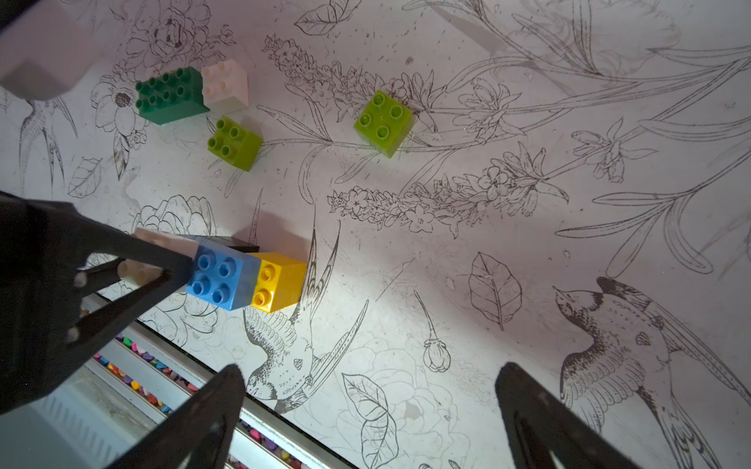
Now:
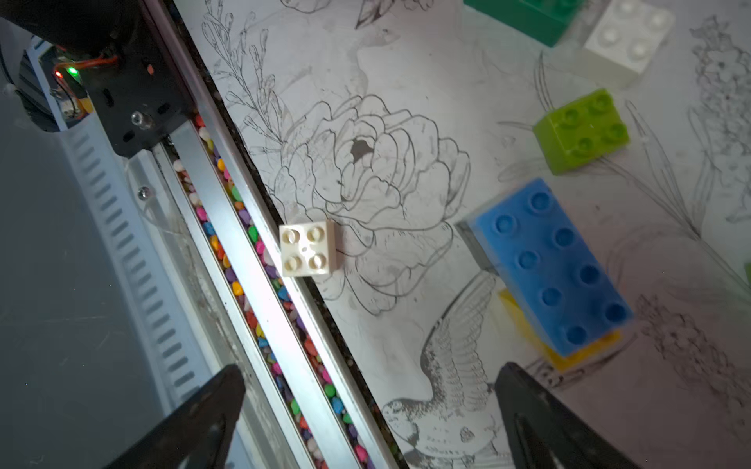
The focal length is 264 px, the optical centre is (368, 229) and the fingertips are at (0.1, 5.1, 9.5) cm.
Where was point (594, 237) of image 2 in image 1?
[287, 186]
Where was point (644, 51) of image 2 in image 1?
[228, 85]
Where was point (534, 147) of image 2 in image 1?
[229, 166]
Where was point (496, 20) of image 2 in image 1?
[177, 120]
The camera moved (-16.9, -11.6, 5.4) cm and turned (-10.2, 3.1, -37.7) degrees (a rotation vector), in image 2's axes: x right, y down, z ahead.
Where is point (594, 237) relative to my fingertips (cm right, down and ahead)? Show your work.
In image 1: (287, 186)
Lens distortion: small
With the camera's turn undone = (287, 186) rotated by (10.2, -3.1, 37.7) degrees = (329, 89)
Disparity in x = 329 − 594 = -265 px
Pixels from centre = 329 − 368 = -39 px
Depth = (focal length × move right − pixels from centre × move ahead) ÷ disparity = (264 × (-16.9) − (-39) × 5.4) ÷ (-265) = (-4461.6 − (-210.6)) ÷ (-265) = -4251 ÷ (-265) = 16.0 cm
Right of the camera = (x − centre x) × depth ÷ focal length = (594 − 368) × 16.0 ÷ 264 = 13.7 cm
Down from the camera = (y − centre y) × depth ÷ focal length = (237 − 229) × 16.0 ÷ 264 = 0.5 cm
Offset = (right, down, depth) − fingertips = (13.7, 0.5, 16.0) − (0.1, 5.1, 9.5) = (13.6, -4.6, 6.5) cm
Would the fingertips close on that exact spot? no
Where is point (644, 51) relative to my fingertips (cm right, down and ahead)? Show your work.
In image 1: (228, 85)
Lens distortion: small
With the camera's turn undone = (228, 85) rotated by (10.2, -3.1, 37.7) degrees = (343, -59)
Disparity in x = 343 − 644 = -301 px
Pixels from centre = 343 − 368 = -25 px
Depth = (focal length × move right − pixels from centre × move ahead) ÷ disparity = (264 × (-16.9) − (-25) × 5.4) ÷ (-301) = (-4461.6 − (-135)) ÷ (-301) = -4326.6 ÷ (-301) = 14.4 cm
Right of the camera ≈ 15.1 cm
Down from the camera ≈ -9.1 cm
Offset = (right, down, depth) − fingertips = (15.1, -9.1, 14.4) − (0.1, 5.1, 9.5) = (15.0, -14.2, 4.9) cm
Would the fingertips close on that exact spot? no
